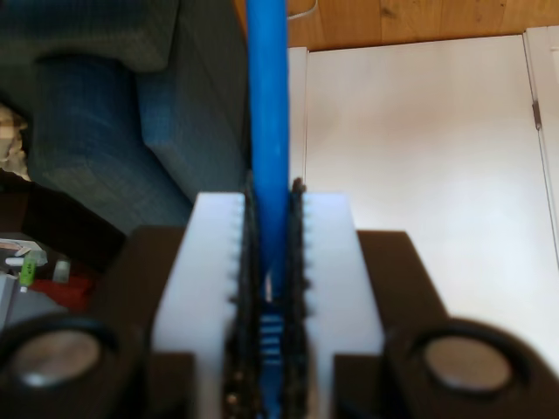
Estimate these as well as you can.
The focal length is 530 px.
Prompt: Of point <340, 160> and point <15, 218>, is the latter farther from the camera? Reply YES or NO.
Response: YES

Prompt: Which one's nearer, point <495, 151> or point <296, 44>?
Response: Point <495, 151>

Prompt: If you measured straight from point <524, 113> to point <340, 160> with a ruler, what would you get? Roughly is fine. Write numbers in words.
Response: Fifty-eight centimetres

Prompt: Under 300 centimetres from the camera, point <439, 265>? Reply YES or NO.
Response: YES

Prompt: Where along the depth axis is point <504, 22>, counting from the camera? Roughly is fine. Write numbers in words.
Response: One hundred seventy-three centimetres

